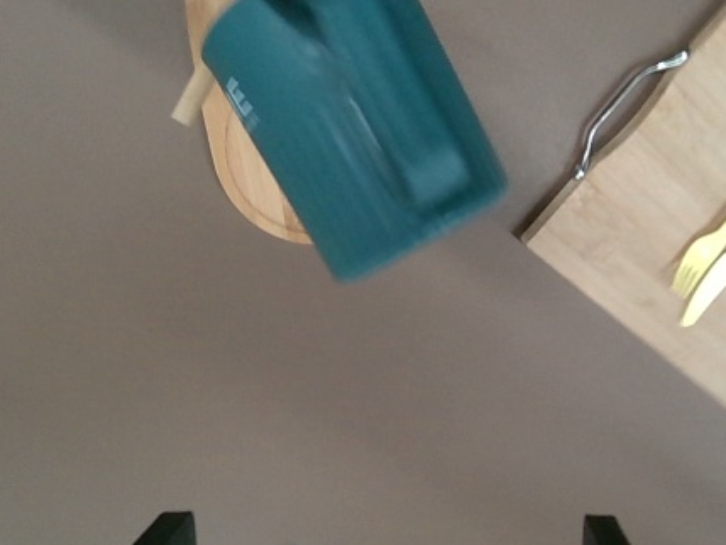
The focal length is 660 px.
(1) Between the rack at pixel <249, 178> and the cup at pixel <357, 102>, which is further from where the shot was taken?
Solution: The rack
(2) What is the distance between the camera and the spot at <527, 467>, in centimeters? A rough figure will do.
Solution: 59cm
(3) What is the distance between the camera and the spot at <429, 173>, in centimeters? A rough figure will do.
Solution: 20cm
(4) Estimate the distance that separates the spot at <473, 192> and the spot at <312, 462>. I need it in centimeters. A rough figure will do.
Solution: 42cm
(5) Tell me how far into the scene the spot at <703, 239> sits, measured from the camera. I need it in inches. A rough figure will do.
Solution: 19in
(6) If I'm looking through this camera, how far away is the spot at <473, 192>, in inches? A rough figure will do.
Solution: 8in
